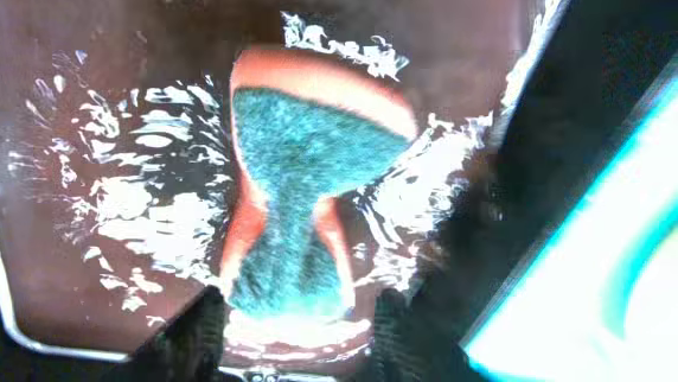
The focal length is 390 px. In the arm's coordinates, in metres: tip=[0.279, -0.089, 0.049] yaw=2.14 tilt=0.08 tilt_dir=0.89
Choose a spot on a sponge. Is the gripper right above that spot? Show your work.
Sponge: pixel (299, 180)
Spot straight below the gripper: (294, 243)
Offset right in the picture ≈ 0.001 m
Offset up in the picture ≈ 0.023 m
Picture right, in the arm's axes = (cos(yaw), sin(yaw)) = (cos(2.14), sin(2.14)) = (-0.539, 0.842)
Picture up, in the arm's axes = (-sin(yaw), cos(yaw)) = (-0.842, -0.539)
Move = offset right * picture right + offset up * picture up = 0.001 * (-0.539, 0.842) + 0.023 * (-0.842, -0.539) = (-0.020, -0.012) m
New position = tip + move = (0.279, -0.089) + (-0.020, -0.012) = (0.259, -0.101) m
Distance to move = sqrt((-0.020)^2 + (-0.012)^2) = 0.023 m
Lined up (within 0.02 m)? 0.023 >= 0.02, so no
